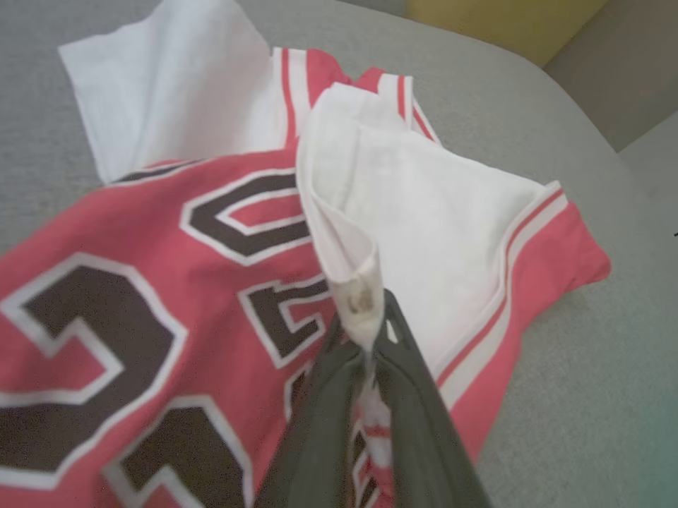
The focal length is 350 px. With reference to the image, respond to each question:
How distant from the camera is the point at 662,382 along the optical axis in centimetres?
23.6

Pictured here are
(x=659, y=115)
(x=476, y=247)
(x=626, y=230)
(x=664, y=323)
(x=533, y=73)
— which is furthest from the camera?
(x=659, y=115)

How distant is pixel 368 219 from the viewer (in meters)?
0.131

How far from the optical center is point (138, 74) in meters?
0.154

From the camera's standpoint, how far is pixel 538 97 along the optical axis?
1.317 feet

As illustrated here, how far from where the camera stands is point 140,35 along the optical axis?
0.519 ft

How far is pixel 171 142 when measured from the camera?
12.2 cm

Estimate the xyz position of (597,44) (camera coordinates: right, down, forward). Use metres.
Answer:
(0.479, -0.392, 0.599)

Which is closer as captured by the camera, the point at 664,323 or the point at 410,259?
the point at 410,259

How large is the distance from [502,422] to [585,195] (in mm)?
259

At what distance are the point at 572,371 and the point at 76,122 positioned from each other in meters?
0.272

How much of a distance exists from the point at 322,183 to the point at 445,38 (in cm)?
33.9

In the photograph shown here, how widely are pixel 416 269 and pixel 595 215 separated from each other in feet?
0.886

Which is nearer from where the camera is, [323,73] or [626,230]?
[323,73]

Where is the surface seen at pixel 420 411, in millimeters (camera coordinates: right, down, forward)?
(15, 30, 63)

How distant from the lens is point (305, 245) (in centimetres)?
11.7

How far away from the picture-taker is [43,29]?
15.6 centimetres

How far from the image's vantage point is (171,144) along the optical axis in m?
0.122

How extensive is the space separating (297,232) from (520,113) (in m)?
0.323

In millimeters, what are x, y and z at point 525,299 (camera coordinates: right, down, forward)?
(95, 23, 166)

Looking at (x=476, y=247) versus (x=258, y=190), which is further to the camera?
(x=476, y=247)

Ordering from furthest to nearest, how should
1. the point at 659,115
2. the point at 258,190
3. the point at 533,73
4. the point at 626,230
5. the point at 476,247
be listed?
1. the point at 659,115
2. the point at 533,73
3. the point at 626,230
4. the point at 476,247
5. the point at 258,190

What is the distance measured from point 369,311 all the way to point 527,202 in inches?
5.18
